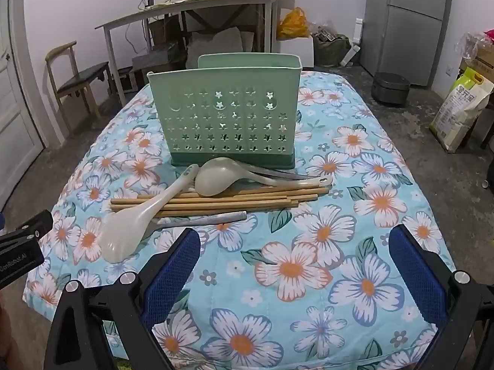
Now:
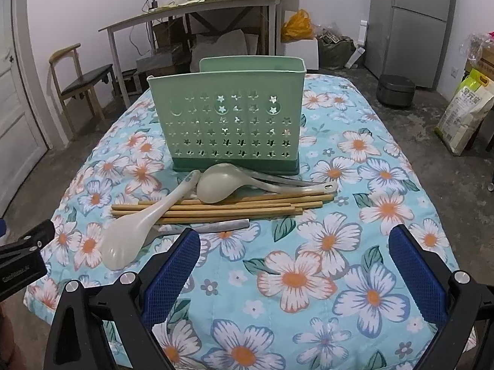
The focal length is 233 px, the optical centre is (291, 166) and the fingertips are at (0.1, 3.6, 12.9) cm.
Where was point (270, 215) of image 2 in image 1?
[267, 207]
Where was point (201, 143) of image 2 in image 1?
[199, 138]
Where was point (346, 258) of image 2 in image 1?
[341, 248]
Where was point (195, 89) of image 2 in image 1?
[193, 85]
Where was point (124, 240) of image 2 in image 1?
[123, 234]
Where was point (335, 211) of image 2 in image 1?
[329, 203]
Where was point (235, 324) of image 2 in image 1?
[233, 314]
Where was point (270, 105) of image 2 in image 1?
[266, 101]
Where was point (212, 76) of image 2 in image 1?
[210, 72]
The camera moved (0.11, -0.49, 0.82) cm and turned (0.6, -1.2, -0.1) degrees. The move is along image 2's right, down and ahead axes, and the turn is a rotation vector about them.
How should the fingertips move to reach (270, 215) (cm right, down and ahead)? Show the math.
Same point in image 1: (267, 207)
Lens distortion: small
Without the rotation = (267, 207) rotated by (-0.6, 1.2, 0.1) degrees = (272, 209)
Disparity in y = 209 - 215 = -6 px, too small to triangulate
Estimated depth ≈ 26.2 cm
Right of the camera = (x - centre x) · depth / focal length = (270 - 291) · 26.2 / 233 = -2.4 cm
Down from the camera = (y - centre y) · depth / focal length = (215 - 166) · 26.2 / 233 = 5.5 cm
Offset = (right, down, depth) - fingertips = (-2.4, 5.5, 26.2) - (0.1, 3.6, 12.9) = (-2.5, 1.9, 13.3) cm
Between the fingers? no
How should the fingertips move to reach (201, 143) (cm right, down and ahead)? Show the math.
Same point in image 1: (199, 138)
Lens distortion: small
Without the rotation = (199, 138) rotated by (-0.6, 1.2, 0.1) degrees = (205, 141)
Disparity in x = 205 - 201 = 4 px, too small to triangulate
Estimated depth ≈ 28.8 cm
Right of the camera ≈ -11.8 cm
Down from the camera ≈ -3.0 cm
Offset = (right, down, depth) - fingertips = (-11.8, -3.0, 28.8) - (0.1, 3.6, 12.9) = (-11.9, -6.6, 15.9) cm
Between the fingers? no
